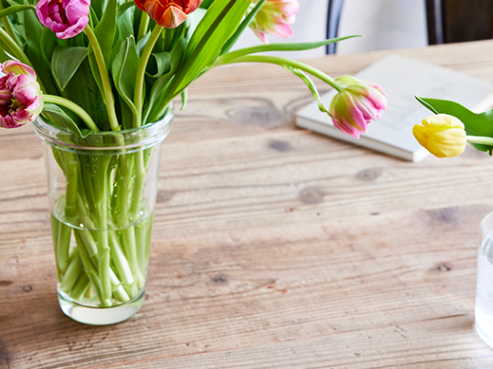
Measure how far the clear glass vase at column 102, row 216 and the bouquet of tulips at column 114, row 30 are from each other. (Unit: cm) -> 16.0 cm
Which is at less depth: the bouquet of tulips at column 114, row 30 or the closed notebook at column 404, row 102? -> The bouquet of tulips
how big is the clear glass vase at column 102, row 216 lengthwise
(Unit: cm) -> 15.6 cm
